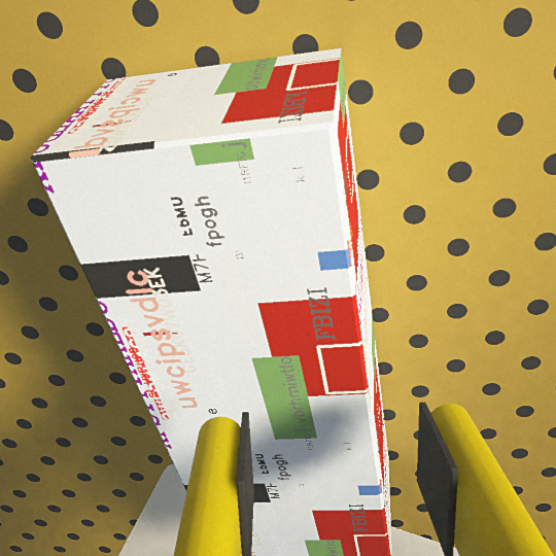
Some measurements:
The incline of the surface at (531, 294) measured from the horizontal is 0°.
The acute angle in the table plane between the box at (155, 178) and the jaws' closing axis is 82°.
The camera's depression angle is 52°.
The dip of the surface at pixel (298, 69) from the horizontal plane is 90°.
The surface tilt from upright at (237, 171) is 90°.
